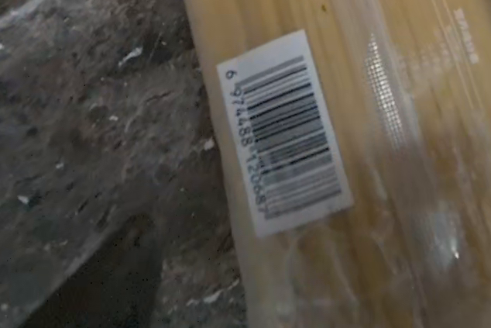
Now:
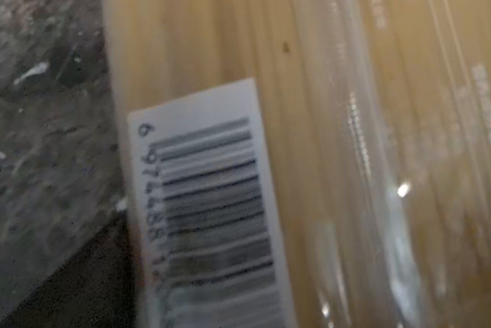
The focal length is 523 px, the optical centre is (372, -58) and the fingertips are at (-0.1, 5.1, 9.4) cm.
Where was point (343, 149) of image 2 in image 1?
[368, 71]
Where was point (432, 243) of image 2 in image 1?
[435, 129]
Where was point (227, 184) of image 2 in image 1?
[292, 100]
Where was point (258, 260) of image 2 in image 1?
[318, 148]
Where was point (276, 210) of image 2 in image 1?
[327, 114]
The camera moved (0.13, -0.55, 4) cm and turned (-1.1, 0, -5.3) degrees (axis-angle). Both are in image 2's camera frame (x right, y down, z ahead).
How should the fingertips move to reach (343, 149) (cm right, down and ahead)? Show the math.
Match in image 1: (368, 71)
Lens distortion: small
Without the rotation = (368, 71) rotated by (1.1, 0, 5.3) degrees = (357, 59)
Disparity in y = 59 - 149 = -90 px
Pixels from centre = 59 - (-58) = 117 px
Depth = (focal length × move down - pixels from centre × move ahead) / disparity = (523 × (-0.55) - 117 × 4) / (-90) = (-287.65 - 468) / (-90) = -755.65 / (-90) = 8.4 cm
Right of the camera ≈ -0.5 cm
Down from the camera ≈ 3.1 cm
From the fingertips = (right, down, depth) - fingertips = (-0.5, 3.1, 8.4) - (-0.1, 5.1, 9.4) = (-0.4, -2.0, -1.0) cm
Between the fingers? no
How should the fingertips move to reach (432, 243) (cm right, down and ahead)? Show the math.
Match in image 1: (435, 129)
Lens distortion: small
Without the rotation = (435, 129) rotated by (1.1, 0, 5.3) degrees = (418, 123)
Disparity in y = 123 - 243 = -120 px
Pixels from centre = 123 - (-58) = 181 px
Depth = (focal length × move down - pixels from centre × move ahead) / disparity = (523 × (-0.55) - 181 × 4) / (-120) = (-287.65 - 724) / (-120) = -1011.65 / (-120) = 8.4 cm
Right of the camera ≈ 1.0 cm
Down from the camera ≈ 4.5 cm
From the fingertips = (right, down, depth) - fingertips = (1.0, 4.5, 8.4) - (-0.1, 5.1, 9.4) = (1.1, -0.6, -1.0) cm
Between the fingers? yes
